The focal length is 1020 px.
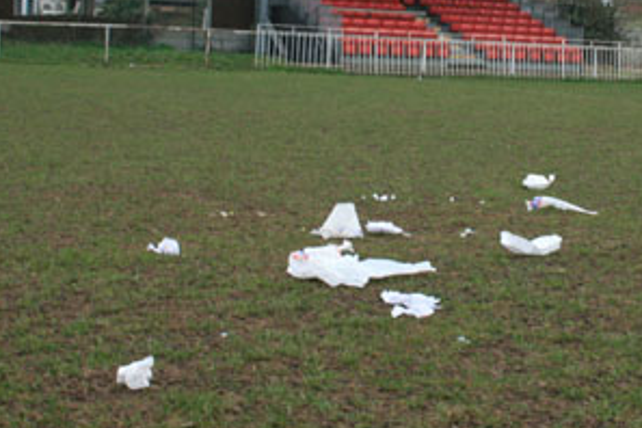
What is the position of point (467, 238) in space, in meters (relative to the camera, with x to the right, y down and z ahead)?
(0.90, 0.15, 6.17)

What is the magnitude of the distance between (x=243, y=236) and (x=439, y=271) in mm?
1328

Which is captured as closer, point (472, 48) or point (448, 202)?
point (448, 202)

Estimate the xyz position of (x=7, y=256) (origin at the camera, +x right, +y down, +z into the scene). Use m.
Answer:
(-1.61, 0.21, 5.48)

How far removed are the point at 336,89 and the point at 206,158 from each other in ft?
34.3

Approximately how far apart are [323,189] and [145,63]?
734 inches

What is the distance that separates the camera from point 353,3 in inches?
1253

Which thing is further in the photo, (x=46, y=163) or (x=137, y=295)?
(x=46, y=163)

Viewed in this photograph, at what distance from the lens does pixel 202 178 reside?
8201 mm

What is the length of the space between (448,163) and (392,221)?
2951mm

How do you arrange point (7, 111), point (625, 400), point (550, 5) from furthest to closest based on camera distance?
point (550, 5) > point (7, 111) > point (625, 400)

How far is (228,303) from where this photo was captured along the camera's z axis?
15.5 ft

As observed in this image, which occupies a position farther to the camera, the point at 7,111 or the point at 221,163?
the point at 7,111

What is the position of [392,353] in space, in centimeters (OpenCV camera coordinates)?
(28, 55, 406)

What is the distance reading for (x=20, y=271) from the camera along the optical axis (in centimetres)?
520

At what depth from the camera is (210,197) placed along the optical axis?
24.2 feet

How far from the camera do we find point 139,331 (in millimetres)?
4307

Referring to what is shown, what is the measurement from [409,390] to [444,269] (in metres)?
1.81

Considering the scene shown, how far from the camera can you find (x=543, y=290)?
5004mm

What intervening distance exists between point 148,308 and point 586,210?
3666 millimetres

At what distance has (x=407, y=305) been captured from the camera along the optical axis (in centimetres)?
467

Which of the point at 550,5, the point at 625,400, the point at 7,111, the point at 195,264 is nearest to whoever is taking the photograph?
the point at 625,400

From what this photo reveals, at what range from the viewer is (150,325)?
4393 millimetres
